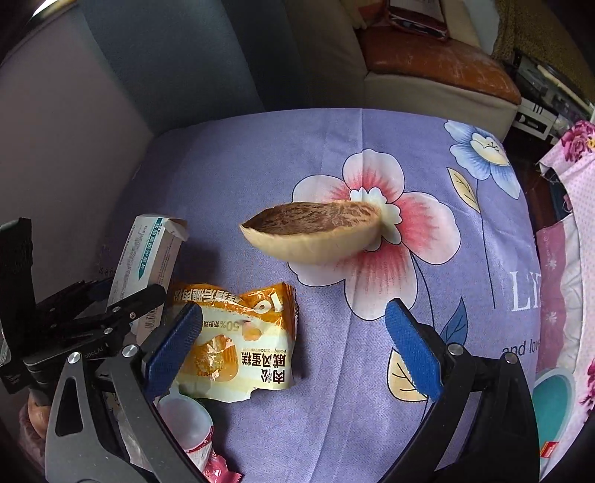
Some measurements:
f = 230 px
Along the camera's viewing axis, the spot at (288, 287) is 190 millimetres out.
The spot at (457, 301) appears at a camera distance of 153 millimetres.
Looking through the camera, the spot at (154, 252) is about 168 millimetres away.
